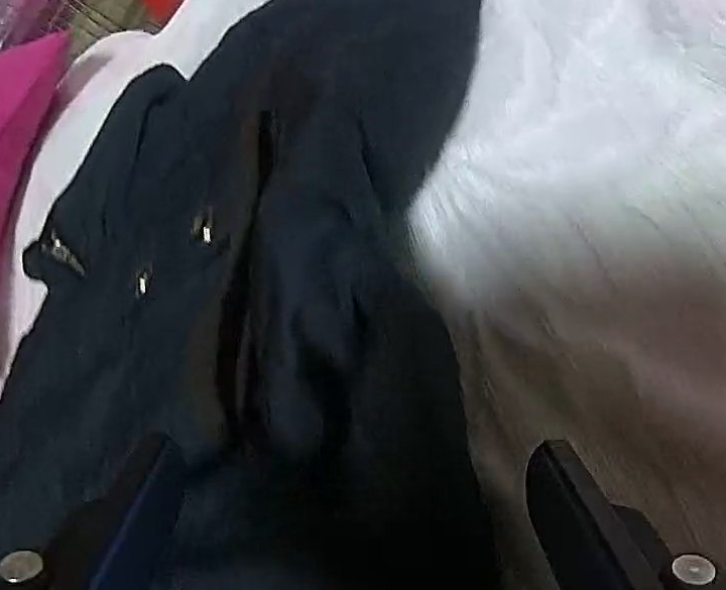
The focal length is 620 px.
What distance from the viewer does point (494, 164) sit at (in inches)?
7.58

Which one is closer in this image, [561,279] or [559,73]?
[561,279]

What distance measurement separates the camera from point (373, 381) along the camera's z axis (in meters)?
0.140

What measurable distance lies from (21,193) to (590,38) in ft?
2.052

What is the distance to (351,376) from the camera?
14.1 cm

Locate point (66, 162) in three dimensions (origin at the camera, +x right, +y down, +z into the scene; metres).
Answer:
(-0.309, -0.136, 0.583)

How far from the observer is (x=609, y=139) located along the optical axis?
16.3cm

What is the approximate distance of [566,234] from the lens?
0.536ft

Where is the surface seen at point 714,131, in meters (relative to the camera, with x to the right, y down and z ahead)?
(0.091, -0.041, 0.137)

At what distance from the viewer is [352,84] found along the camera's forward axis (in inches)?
7.07

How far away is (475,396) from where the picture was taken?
0.545 feet

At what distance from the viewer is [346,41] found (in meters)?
0.194

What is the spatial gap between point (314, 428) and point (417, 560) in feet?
0.127

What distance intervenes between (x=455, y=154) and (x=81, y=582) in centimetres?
17.7

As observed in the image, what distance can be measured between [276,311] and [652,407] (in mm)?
92

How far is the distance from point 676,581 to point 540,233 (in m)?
0.115

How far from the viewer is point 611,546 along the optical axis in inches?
3.13

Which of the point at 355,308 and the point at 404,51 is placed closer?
the point at 355,308

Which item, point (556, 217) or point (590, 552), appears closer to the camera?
point (590, 552)

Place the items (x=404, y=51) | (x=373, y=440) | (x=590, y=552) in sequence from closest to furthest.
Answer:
(x=590, y=552)
(x=373, y=440)
(x=404, y=51)

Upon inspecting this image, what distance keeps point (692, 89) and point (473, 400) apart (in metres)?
0.106

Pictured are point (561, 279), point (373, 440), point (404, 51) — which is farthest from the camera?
point (404, 51)

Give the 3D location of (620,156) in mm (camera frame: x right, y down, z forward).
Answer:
(72, -38, 158)
